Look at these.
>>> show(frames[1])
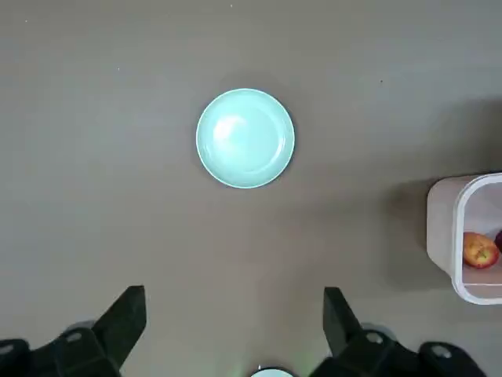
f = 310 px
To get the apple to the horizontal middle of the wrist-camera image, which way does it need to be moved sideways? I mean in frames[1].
Left.
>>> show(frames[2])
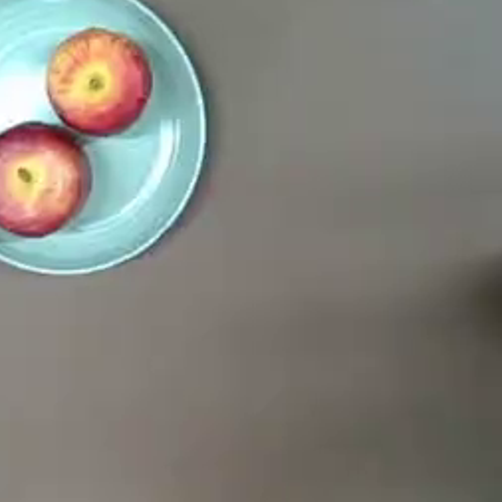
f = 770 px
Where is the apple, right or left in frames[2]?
Left.
